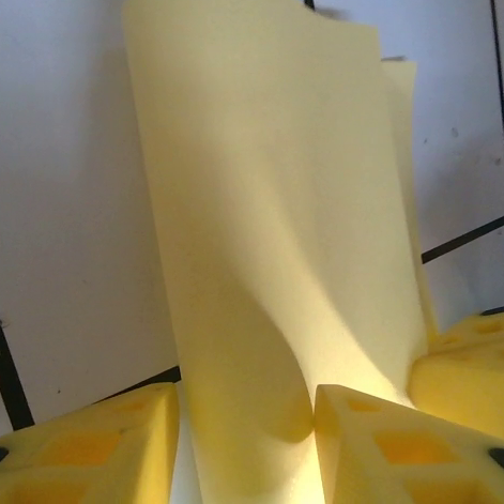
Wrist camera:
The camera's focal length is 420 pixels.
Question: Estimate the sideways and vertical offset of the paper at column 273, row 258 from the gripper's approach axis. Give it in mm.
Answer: right: 7, up: 22

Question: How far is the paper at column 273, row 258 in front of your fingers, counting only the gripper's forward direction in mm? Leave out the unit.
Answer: 28

